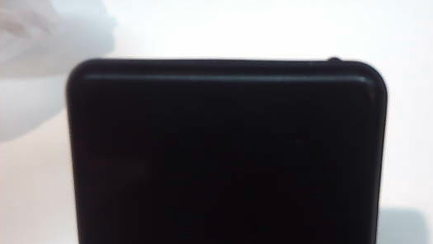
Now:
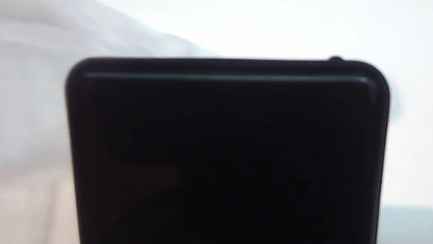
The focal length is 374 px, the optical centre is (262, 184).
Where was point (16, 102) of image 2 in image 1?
out of view
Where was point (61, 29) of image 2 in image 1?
out of view
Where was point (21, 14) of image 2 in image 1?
out of view
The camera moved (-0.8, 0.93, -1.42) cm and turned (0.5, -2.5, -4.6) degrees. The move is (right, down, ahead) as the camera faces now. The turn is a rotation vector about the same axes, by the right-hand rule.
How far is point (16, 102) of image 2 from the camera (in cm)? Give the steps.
In image 1: out of view, so can't triangulate
Estimated depth ≈ 23.7 cm
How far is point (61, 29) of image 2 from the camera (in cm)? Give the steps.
In image 1: out of view, so can't triangulate
Estimated depth ≈ 23.8 cm
